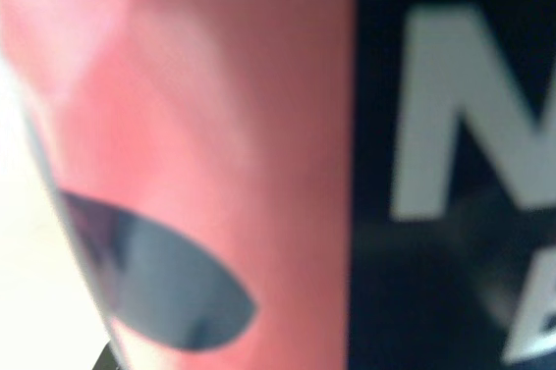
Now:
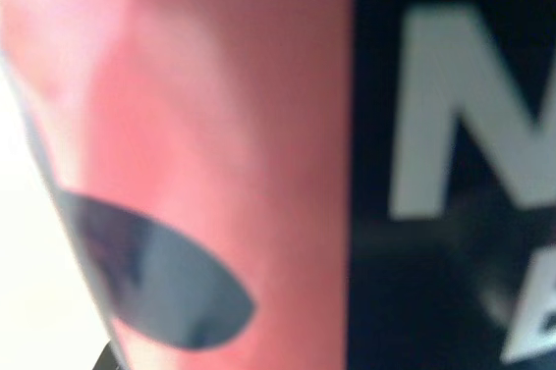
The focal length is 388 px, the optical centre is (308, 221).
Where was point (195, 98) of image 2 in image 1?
moved
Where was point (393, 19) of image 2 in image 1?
on the gripper
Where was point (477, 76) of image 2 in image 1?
moved
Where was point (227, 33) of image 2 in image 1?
moved
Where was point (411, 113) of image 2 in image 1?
moved
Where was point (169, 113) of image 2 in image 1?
moved
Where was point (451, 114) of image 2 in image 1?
moved
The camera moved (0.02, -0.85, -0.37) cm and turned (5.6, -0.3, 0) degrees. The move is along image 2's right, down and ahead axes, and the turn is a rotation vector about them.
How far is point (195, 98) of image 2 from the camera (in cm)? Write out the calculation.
In image 1: it moved, so can't triangulate
Estimated depth ≈ 3.9 cm
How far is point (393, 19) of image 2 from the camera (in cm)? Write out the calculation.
In image 1: it moves with the camera, so can't triangulate
Estimated depth ≈ 3.5 cm
